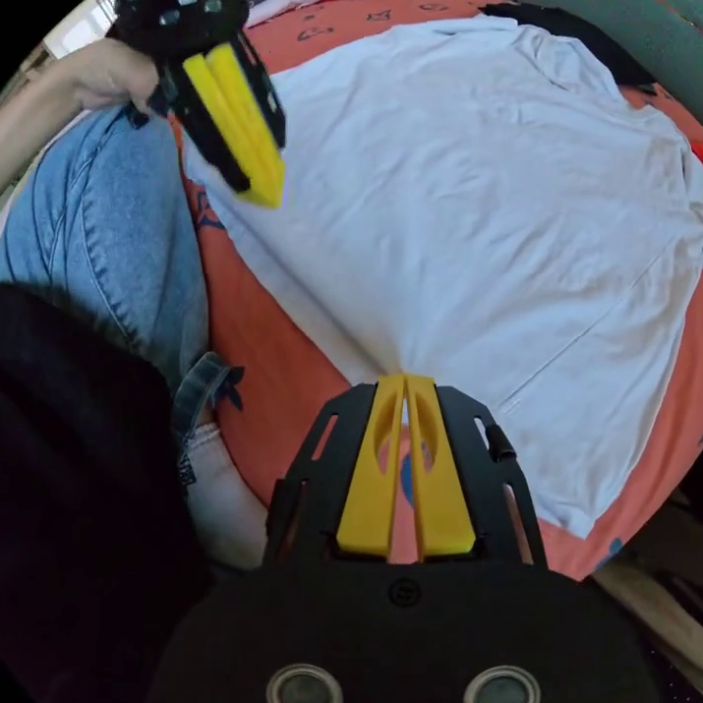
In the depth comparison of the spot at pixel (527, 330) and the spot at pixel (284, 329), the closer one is the spot at pixel (527, 330).
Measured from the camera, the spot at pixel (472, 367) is 185 millimeters away.
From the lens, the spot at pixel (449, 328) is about 193 millimeters away.
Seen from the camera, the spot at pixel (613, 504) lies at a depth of 142 millimeters.
